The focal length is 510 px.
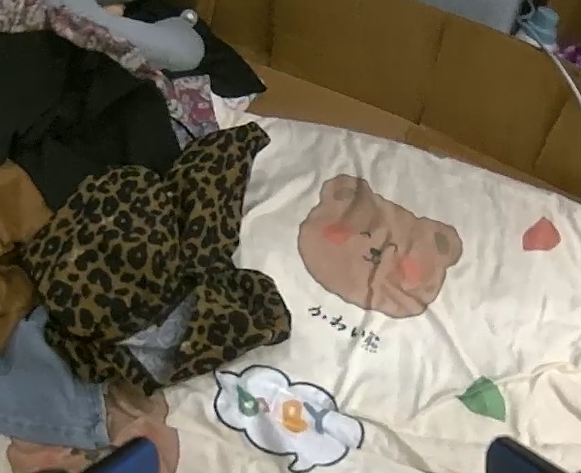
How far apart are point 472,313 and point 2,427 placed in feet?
1.973

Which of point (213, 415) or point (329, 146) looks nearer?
point (213, 415)

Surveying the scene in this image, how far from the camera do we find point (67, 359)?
1.709ft

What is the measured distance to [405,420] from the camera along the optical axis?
1.841 feet

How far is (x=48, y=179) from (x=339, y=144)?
432mm

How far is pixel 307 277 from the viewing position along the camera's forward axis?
0.654 meters

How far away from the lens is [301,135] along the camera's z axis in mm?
802

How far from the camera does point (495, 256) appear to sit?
682mm

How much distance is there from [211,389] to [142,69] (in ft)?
1.489

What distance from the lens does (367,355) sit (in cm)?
59.7

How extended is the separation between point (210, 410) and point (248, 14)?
67.9 centimetres

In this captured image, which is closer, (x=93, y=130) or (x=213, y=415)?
(x=213, y=415)

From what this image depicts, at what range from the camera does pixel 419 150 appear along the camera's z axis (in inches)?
31.48

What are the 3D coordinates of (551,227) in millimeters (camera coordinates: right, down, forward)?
(397, -23, 719)

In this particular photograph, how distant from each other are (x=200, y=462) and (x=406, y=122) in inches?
25.15

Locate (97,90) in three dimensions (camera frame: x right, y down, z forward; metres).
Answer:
(-0.271, -0.212, 0.672)

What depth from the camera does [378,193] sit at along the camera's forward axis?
0.739m

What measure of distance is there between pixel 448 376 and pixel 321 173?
0.341 m

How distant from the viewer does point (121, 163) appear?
65.6cm

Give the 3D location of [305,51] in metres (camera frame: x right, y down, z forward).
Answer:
(0.023, -0.335, 0.885)
